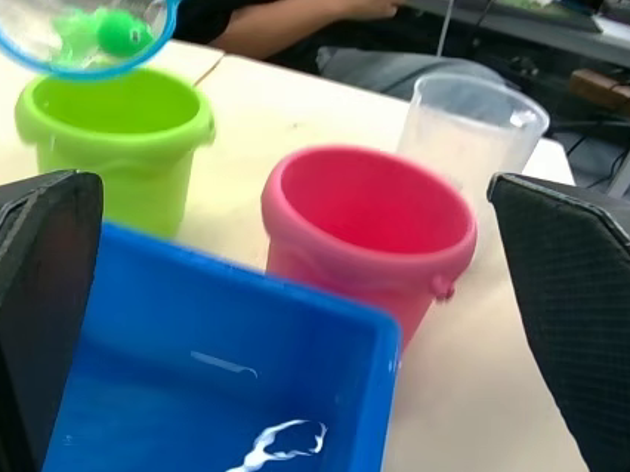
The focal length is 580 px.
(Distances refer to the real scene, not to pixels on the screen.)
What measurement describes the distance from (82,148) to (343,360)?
0.568ft

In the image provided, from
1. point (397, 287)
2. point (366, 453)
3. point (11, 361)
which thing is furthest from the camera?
point (397, 287)

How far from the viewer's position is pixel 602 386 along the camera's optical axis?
7.4 cm

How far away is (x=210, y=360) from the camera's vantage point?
26.7cm

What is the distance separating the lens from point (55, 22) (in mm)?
217

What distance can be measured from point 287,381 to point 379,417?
0.225 feet

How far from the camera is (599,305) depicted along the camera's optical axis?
0.07 metres

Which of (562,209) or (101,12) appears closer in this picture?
(562,209)

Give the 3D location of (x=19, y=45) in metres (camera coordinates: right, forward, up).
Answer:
(-0.110, 0.205, 0.071)

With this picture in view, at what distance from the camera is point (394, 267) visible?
0.841 ft

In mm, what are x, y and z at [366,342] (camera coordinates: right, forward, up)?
(20, 241, -43)

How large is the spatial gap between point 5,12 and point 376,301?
0.19 metres

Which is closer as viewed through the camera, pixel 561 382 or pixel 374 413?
pixel 561 382

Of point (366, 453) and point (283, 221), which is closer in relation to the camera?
point (366, 453)

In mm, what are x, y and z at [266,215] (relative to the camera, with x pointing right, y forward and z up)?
(-24, 281, 10)

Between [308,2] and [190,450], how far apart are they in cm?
76.2

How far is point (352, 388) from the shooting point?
0.794ft

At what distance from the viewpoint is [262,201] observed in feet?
0.93

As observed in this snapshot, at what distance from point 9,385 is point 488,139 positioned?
33.2cm

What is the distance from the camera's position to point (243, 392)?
26.9cm

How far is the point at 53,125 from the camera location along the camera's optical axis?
0.962 feet

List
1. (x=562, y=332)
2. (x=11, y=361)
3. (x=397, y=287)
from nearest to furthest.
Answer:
1. (x=11, y=361)
2. (x=562, y=332)
3. (x=397, y=287)

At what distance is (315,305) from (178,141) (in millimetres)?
129
